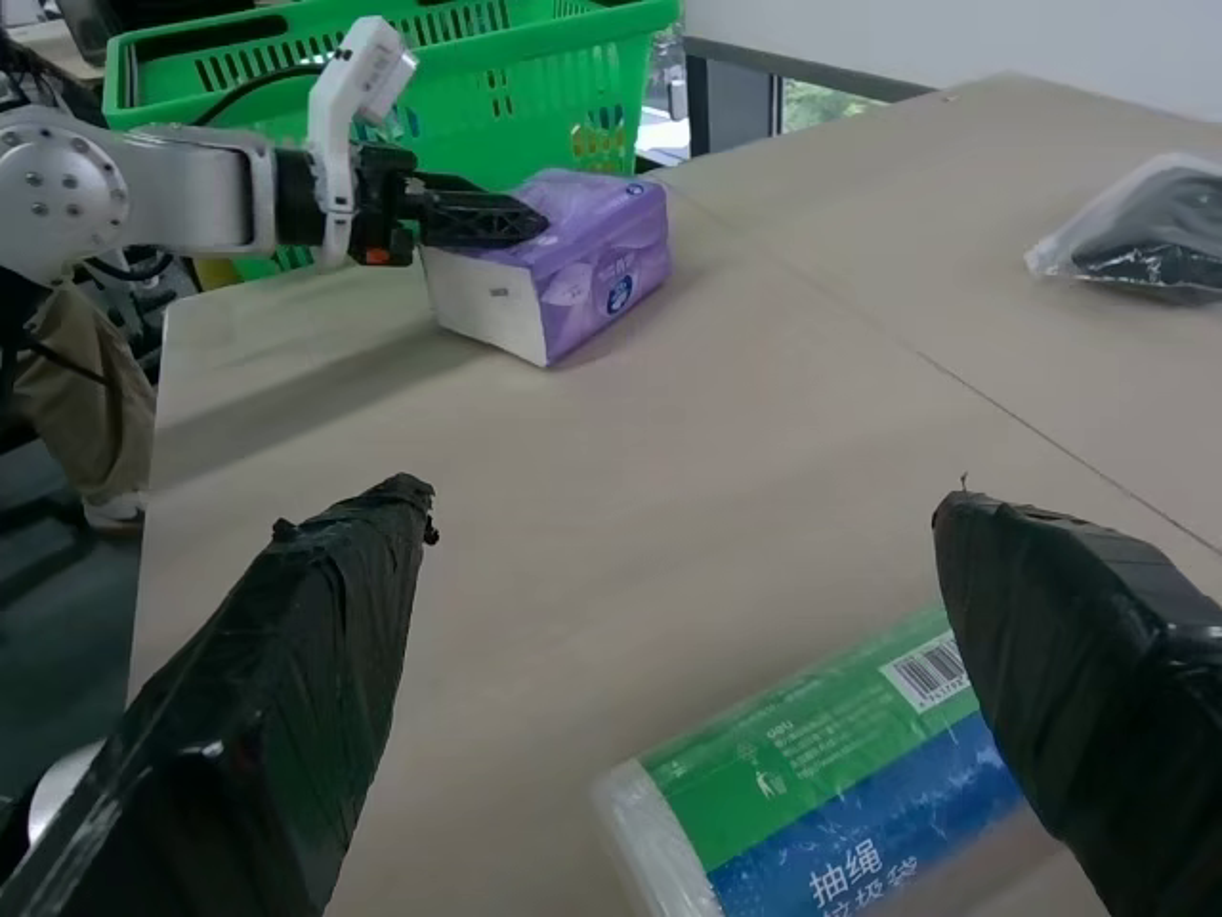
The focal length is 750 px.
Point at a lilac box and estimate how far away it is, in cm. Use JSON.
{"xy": [537, 297], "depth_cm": 39.0}
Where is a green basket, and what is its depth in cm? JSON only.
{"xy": [524, 86], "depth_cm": 57.2}
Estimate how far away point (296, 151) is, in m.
0.373
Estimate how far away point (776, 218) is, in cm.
53.2
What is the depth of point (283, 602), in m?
0.067
